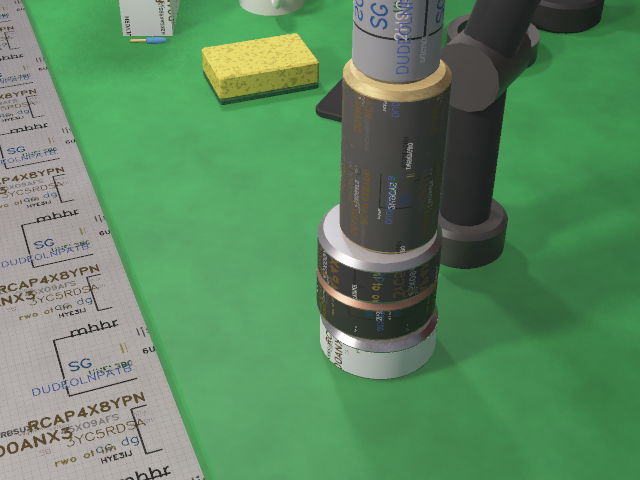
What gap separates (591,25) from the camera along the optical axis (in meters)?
1.17

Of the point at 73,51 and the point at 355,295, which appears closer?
the point at 355,295

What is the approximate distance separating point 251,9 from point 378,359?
0.60 metres

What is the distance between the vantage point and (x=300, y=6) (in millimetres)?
1211

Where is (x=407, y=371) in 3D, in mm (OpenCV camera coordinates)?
(62, 93, 736)

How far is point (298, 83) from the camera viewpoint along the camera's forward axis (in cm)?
105.3

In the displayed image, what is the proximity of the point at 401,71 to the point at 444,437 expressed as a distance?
0.822ft

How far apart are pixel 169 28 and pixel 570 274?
546 millimetres

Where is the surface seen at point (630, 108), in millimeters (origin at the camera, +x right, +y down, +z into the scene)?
(309, -131, 1039)

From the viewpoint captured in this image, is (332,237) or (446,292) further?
(446,292)

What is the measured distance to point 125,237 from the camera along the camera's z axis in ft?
2.85

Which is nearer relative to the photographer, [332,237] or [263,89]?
[332,237]

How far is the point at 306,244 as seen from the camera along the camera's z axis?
0.86m

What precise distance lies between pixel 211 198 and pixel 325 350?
22.2 centimetres

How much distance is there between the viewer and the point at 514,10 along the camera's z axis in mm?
703

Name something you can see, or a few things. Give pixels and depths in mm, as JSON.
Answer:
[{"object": "can", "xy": [392, 159], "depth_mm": 634}]

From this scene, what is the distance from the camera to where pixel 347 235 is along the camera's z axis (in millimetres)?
689

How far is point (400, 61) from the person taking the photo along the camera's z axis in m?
0.60
